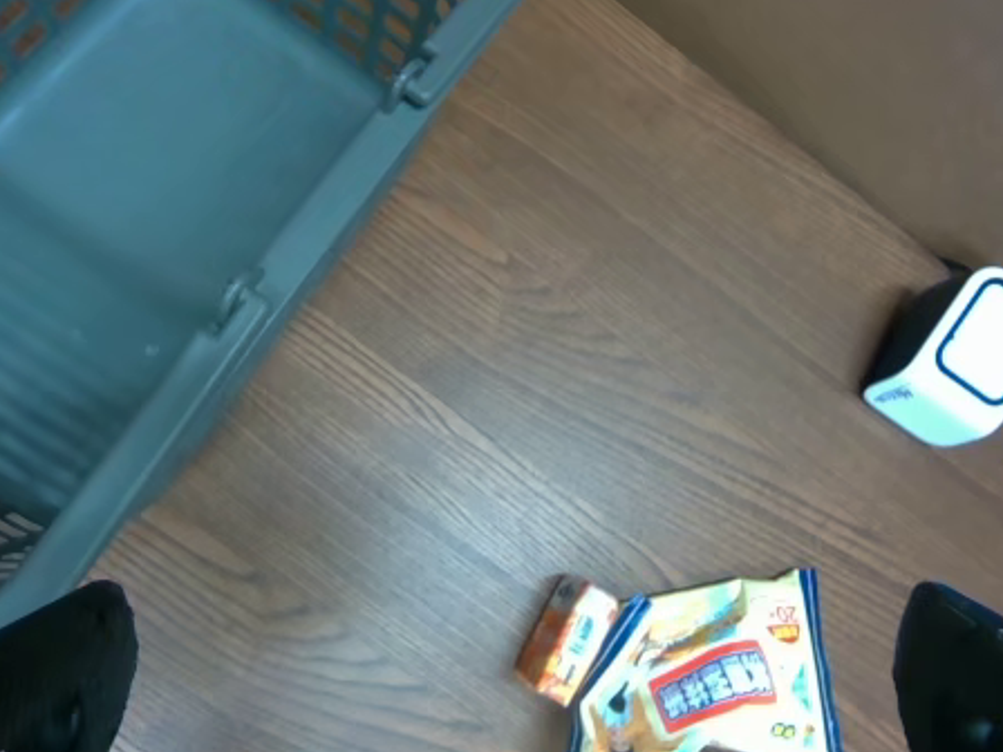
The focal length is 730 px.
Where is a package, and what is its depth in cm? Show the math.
Position in the image: (706, 697)
Edge pixels: (589, 669), (827, 669)
Size in the image = 827 - 589 = 238 px
Physical size ~ 16.9 cm
Distance from the camera = focal length * physical size / size in the image = 730 * 16.9 / 238 = 51.8 cm
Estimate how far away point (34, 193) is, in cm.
45.9
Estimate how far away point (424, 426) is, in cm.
51.7
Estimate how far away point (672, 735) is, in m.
0.472
